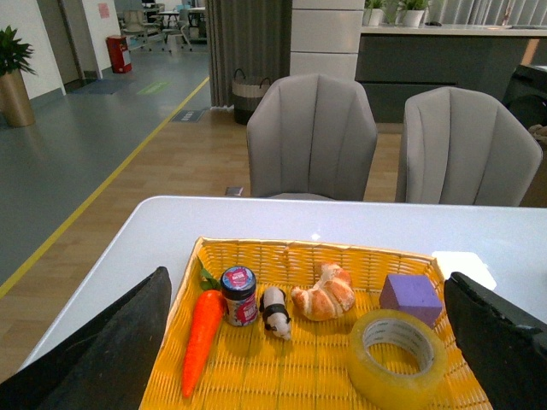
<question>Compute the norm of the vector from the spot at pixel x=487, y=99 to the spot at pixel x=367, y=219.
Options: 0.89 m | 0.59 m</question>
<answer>0.59 m</answer>
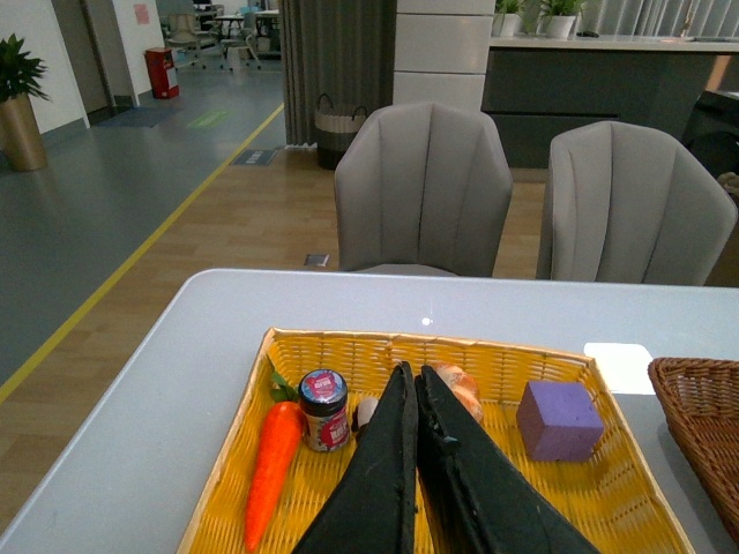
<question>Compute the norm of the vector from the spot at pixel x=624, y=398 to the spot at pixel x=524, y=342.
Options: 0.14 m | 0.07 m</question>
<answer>0.14 m</answer>
